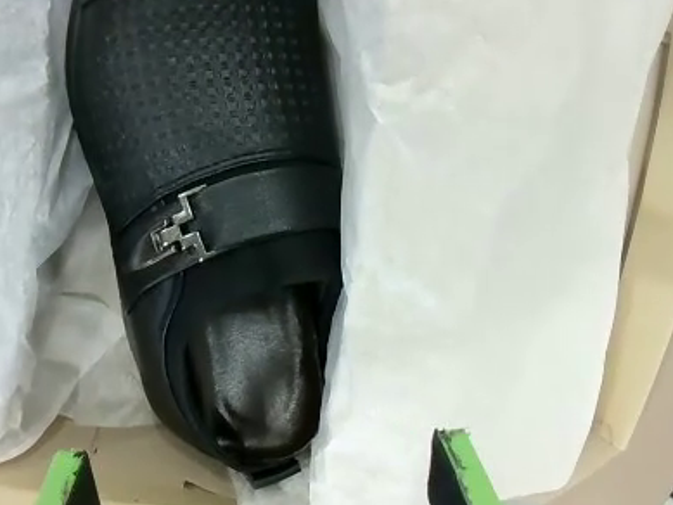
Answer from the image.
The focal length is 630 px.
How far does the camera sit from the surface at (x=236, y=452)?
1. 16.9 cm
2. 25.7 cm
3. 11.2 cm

2

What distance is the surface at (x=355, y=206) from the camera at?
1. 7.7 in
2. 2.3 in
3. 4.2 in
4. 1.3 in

1

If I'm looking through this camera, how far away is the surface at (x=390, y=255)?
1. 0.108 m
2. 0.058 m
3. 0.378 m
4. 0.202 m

4

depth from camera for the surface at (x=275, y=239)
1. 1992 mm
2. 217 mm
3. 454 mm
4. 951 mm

2

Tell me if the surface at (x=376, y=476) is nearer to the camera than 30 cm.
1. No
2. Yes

2

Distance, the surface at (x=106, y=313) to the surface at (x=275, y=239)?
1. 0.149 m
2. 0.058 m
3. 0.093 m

1

